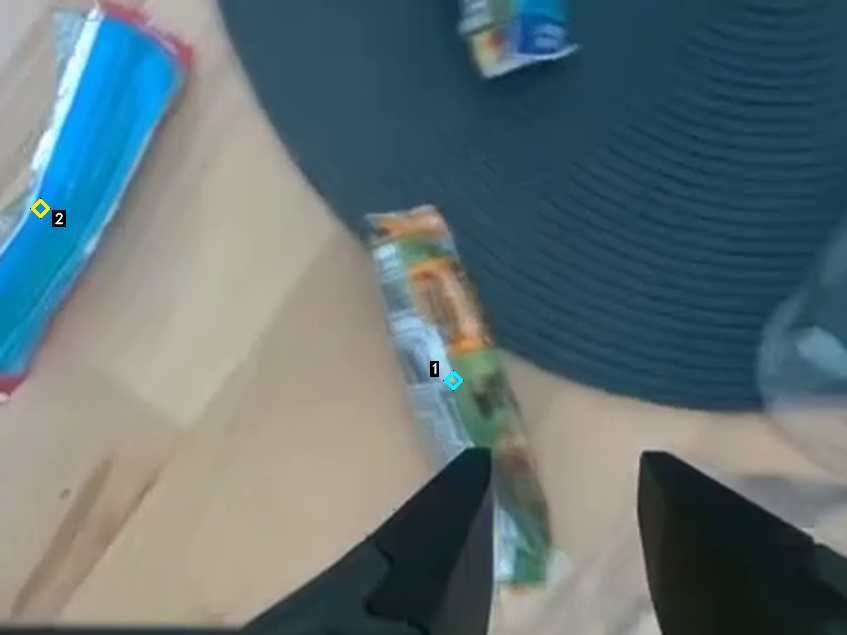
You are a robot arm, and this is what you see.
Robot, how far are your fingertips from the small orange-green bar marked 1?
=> I'd put it at 11.3 cm.
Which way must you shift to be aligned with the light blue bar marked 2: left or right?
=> For the light blue bar marked 2, it's left.
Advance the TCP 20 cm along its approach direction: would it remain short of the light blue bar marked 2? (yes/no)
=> no
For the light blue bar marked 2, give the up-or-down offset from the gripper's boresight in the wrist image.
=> Jog 3.1 cm up.
